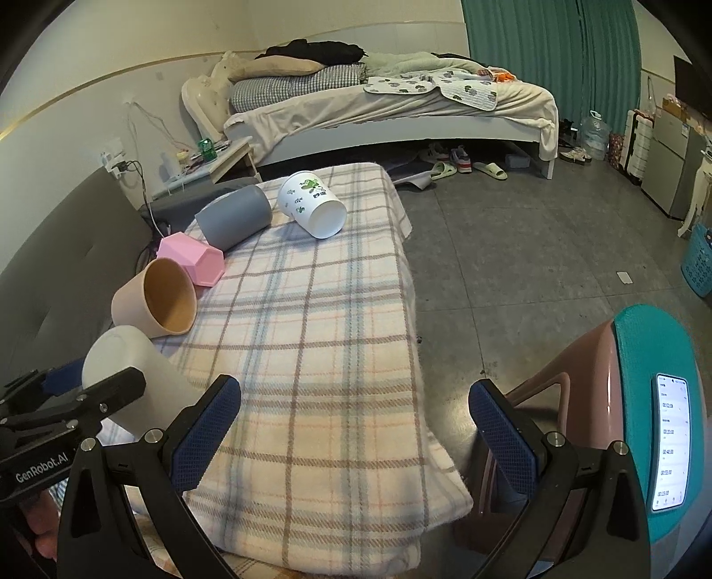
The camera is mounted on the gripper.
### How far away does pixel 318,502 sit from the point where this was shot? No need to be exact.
About 15 centimeters

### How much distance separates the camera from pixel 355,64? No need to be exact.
About 128 centimeters

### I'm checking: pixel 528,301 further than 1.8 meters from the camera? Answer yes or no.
No

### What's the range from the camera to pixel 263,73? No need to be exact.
About 123 centimeters

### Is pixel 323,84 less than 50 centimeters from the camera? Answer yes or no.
No

